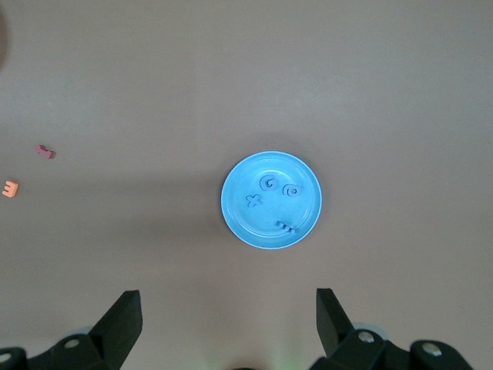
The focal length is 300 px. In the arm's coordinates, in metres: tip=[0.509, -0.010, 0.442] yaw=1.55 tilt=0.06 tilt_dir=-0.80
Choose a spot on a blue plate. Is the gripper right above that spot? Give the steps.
Blue plate: at (271, 196)
Where the gripper would land: (250, 180)
Offset right in the image: about 0.042 m
Offset up in the image: about -0.033 m
Image right, in the arm's axes = (cos(yaw), sin(yaw)) = (cos(1.55), sin(1.55)) = (0.021, 1.000)
Image up, in the arm's axes = (-sin(yaw), cos(yaw)) = (-1.000, 0.021)
Move = offset right * image right + offset up * image up = 0.042 * (0.021, 1.000) + (-0.033) * (-1.000, 0.021) = (0.034, 0.041) m
Goal = tip + move = (0.509, -0.010) + (0.034, 0.041) = (0.543, 0.031) m
Length of the move = sqrt(0.034^2 + 0.041^2) = 0.053 m
Lined up (within 0.02 m)? 0.053 >= 0.02, so no
